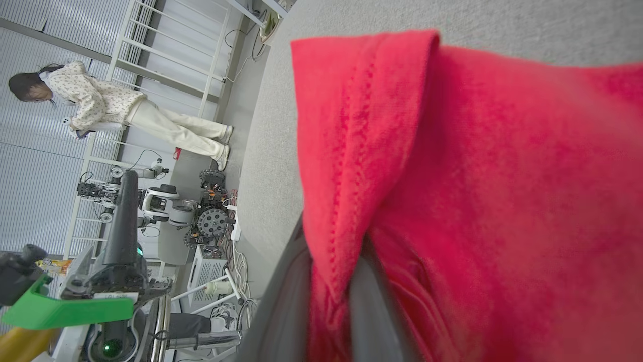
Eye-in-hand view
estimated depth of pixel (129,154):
2.6 meters
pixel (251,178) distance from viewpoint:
0.5 meters
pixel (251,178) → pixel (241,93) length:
2.6 meters
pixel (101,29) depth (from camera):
2.3 meters
